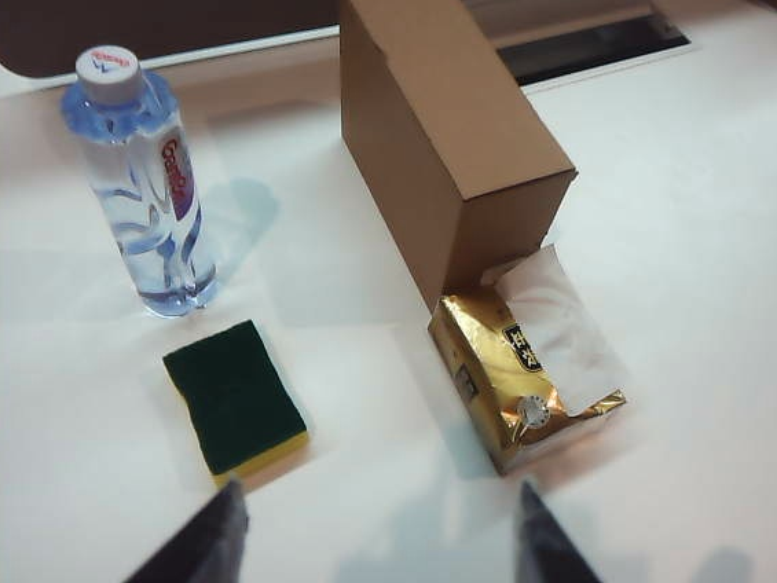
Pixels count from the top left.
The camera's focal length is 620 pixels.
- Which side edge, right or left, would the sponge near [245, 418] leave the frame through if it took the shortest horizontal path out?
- left
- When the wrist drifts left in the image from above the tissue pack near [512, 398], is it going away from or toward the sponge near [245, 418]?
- toward
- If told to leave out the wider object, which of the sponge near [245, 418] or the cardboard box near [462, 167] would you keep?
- the sponge
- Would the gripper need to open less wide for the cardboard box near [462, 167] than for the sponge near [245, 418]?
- no
